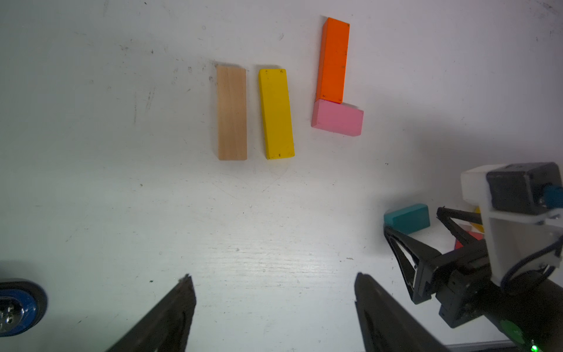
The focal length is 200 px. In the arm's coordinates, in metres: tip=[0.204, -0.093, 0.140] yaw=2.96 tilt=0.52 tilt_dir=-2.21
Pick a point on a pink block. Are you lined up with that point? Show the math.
Pink block: at (337, 118)
Spot straight below the gripper: (251, 220)
Offset right in the image: about 0.097 m
Offset up in the image: about 0.108 m
Image right, in the arm's axes = (cos(yaw), sin(yaw)) = (cos(2.96), sin(2.96)) = (-0.984, 0.181)
Image up, in the arm's axes = (-sin(yaw), cos(yaw)) = (-0.181, -0.984)
Move = offset right * image right + offset up * image up = 0.097 * (-0.984, 0.181) + 0.108 * (-0.181, -0.984) = (-0.115, -0.089) m
Goal = tip + move = (0.204, -0.093) + (-0.115, -0.089) = (0.089, -0.182) m
Length of the move = sqrt((-0.115)^2 + (-0.089)^2) = 0.145 m
Lined up (within 0.02 m)? 0.145 >= 0.02, so no
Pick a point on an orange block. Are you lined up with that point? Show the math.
Orange block: at (332, 59)
Spot straight below the gripper: (251, 220)
Offset right in the image: about 0.092 m
Offset up in the image: about 0.171 m
Image right, in the arm's axes = (cos(yaw), sin(yaw)) = (cos(2.96), sin(2.96)) = (-0.984, 0.181)
Image up, in the arm's axes = (-sin(yaw), cos(yaw)) = (-0.181, -0.984)
Move = offset right * image right + offset up * image up = 0.092 * (-0.984, 0.181) + 0.171 * (-0.181, -0.984) = (-0.121, -0.152) m
Goal = tip + move = (0.204, -0.093) + (-0.121, -0.152) = (0.083, -0.245) m
Length of the move = sqrt((-0.121)^2 + (-0.152)^2) = 0.194 m
Lined up (within 0.02 m)? 0.194 >= 0.02, so no
